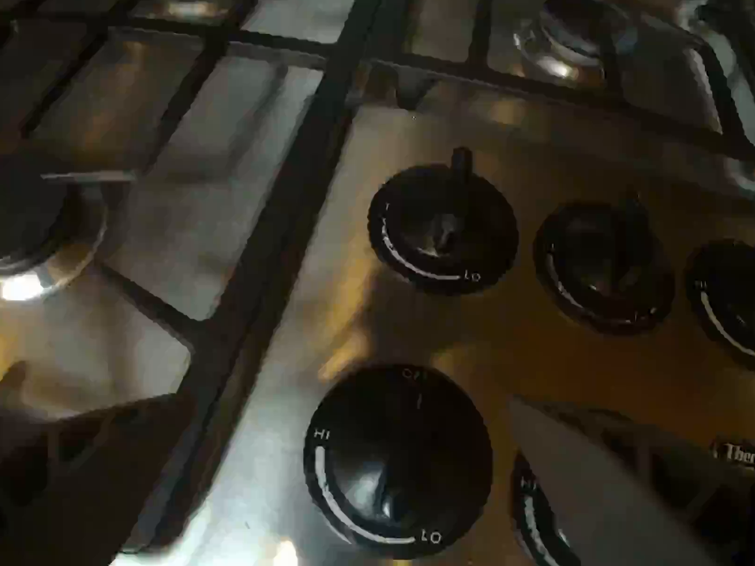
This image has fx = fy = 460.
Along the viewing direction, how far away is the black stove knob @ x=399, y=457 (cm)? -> 15.6 cm.
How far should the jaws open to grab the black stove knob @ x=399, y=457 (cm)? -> 6.8 cm.
